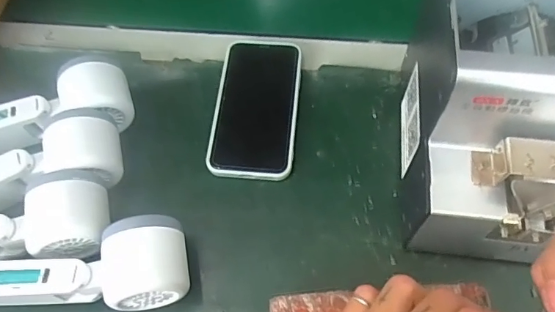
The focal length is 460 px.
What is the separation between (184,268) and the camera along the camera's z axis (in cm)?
33.5

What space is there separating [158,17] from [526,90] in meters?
0.574

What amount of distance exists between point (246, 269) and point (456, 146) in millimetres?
182

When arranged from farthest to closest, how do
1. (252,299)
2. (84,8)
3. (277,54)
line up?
(84,8), (277,54), (252,299)

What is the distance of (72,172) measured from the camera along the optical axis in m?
0.349

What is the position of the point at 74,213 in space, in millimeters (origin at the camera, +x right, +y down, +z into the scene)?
(-147, 42, 334)

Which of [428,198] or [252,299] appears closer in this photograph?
[428,198]

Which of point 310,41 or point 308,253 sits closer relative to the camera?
point 308,253

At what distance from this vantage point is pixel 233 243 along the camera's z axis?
37.3cm

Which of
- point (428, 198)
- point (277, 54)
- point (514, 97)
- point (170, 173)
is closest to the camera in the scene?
point (514, 97)

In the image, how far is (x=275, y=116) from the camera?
416mm

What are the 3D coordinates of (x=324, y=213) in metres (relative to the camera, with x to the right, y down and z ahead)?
(0.039, 0.047, 0.380)

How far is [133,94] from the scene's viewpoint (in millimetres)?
430

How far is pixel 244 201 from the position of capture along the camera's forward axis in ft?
1.284

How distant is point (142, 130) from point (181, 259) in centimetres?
13.5

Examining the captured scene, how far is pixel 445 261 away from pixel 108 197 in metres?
0.271

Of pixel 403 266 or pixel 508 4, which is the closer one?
pixel 508 4

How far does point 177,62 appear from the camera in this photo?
458 mm

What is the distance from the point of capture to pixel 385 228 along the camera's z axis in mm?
373

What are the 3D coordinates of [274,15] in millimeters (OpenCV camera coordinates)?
(-4, -244, 796)

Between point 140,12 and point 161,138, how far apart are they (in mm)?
355

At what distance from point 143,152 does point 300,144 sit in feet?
0.450

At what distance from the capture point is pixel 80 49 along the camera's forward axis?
0.464 m
